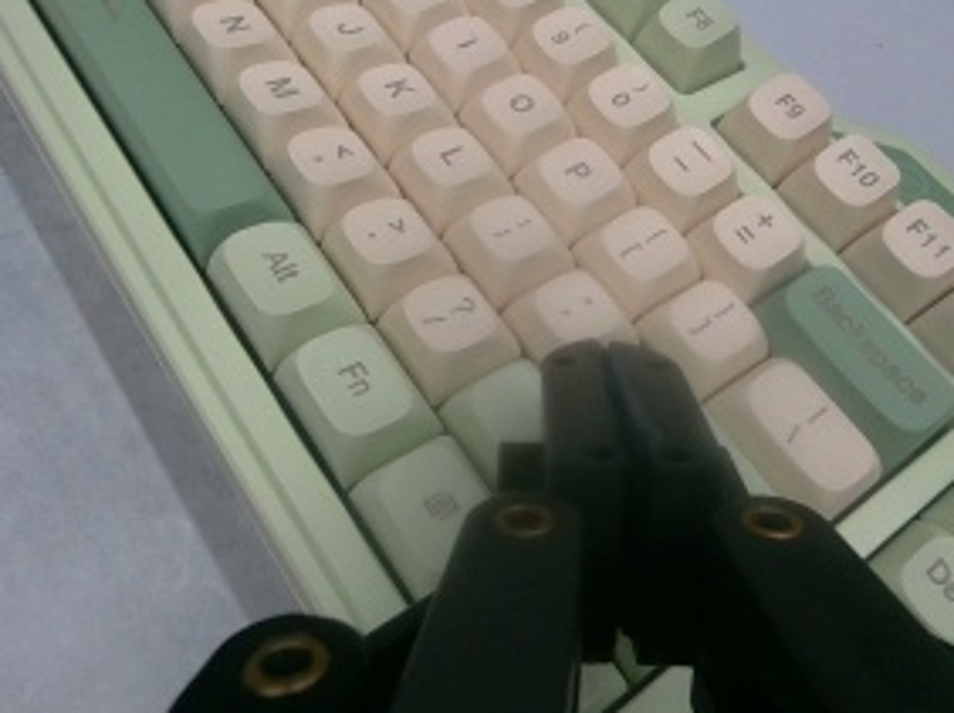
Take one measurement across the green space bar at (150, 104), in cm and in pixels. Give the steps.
Physical size ~ 1.8 cm
Opposite edges: (112, 130), (193, 76)
Size in pixels = sqrt((193 - 112)**2 + (130 - 76)**2) = 97 px
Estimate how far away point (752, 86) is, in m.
0.161
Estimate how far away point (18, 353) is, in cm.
13.1
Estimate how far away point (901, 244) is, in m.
0.135
